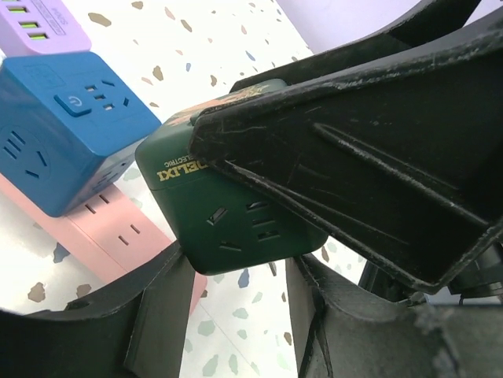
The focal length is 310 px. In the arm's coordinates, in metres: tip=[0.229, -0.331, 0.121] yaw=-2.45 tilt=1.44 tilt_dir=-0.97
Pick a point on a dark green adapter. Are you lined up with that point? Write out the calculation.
Dark green adapter: at (228, 226)
Spot straight below the gripper: (152, 290)
Error right in the picture ≈ -0.027 m (measured parallel to the ground, though from here the point appears right of the landing spot)
Error up in the picture ≈ -0.012 m (measured parallel to the ground, though from here the point appears above the landing spot)
Picture right, in the arm's axes = (cos(yaw), sin(yaw)) = (cos(-2.45), sin(-2.45)) = (-0.770, -0.638)
Picture up, in the arm's axes = (-sin(yaw), cos(yaw)) = (0.638, -0.770)
Move = error right × picture right + error up × picture up = -0.027 × (-0.770, -0.638) + (-0.012) × (0.638, -0.770) = (0.013, 0.026) m
Goal = tip + move = (0.229, -0.331) + (0.013, 0.026) = (0.242, -0.305) m
Length of the move = √(0.013² + 0.026²) = 0.029 m
Lined up (within 0.02 m)? 0.029 ≥ 0.02, so no
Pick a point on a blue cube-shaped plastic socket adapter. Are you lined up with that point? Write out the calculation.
Blue cube-shaped plastic socket adapter: at (74, 124)
Spot straight below the gripper: (152, 290)
Error right in the picture ≈ -0.083 m
Error up in the picture ≈ 0.045 m
Picture right, in the arm's axes = (cos(yaw), sin(yaw)) = (cos(-2.45), sin(-2.45)) = (-0.770, -0.638)
Picture up, in the arm's axes = (-sin(yaw), cos(yaw)) = (0.638, -0.770)
Move = error right × picture right + error up × picture up = -0.083 × (-0.770, -0.638) + 0.045 × (0.638, -0.770) = (0.093, 0.018) m
Goal = tip + move = (0.229, -0.331) + (0.093, 0.018) = (0.322, -0.313) m
Length of the move = √(0.093² + 0.018²) = 0.095 m
Lined up (within 0.02 m)? 0.095 ≥ 0.02, so no
